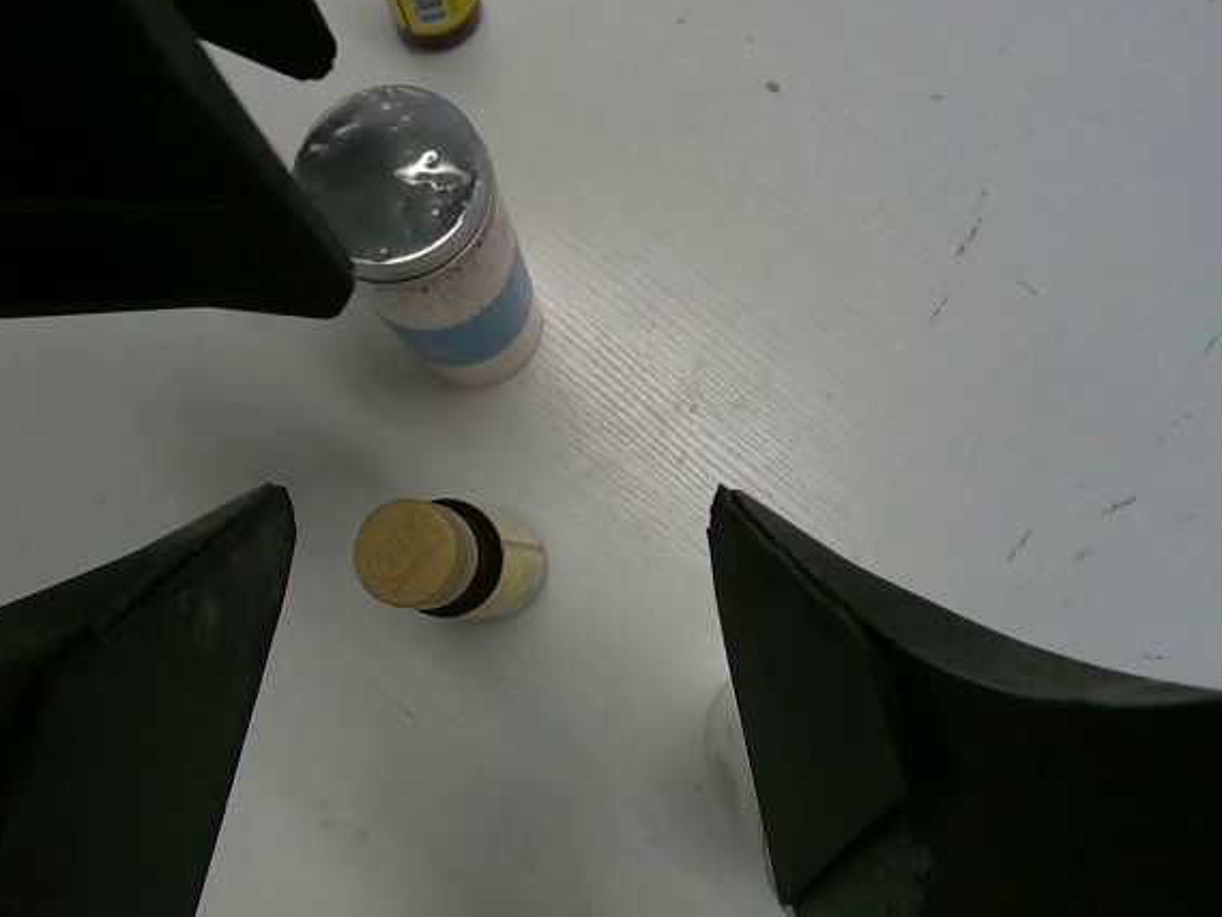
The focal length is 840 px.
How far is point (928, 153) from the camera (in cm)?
37.8
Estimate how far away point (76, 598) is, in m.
0.09
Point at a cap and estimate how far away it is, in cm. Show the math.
Location: (413, 550)
Edges: (354, 544), (475, 564)
Apparent size = √((475 − 354)² + (564 − 544)²) = 123 px
Physical size ≈ 3.3 cm
Depth = focal length × physical size / apparent size = 840 × 3.3 / 123 = 22.5 cm
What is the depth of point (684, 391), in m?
0.37
